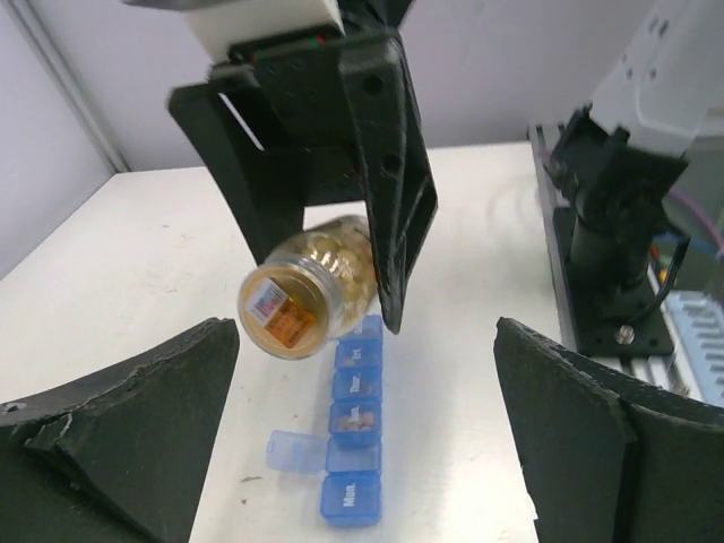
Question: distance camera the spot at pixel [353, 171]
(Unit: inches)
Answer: 9.1

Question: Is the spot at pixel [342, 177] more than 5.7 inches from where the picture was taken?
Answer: yes

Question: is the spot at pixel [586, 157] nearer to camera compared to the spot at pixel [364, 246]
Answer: no

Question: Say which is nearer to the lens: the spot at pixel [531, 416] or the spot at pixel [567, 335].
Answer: spot at pixel [531, 416]

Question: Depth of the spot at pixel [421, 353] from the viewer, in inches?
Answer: 15.2

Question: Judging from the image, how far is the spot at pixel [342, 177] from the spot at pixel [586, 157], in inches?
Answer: 7.9

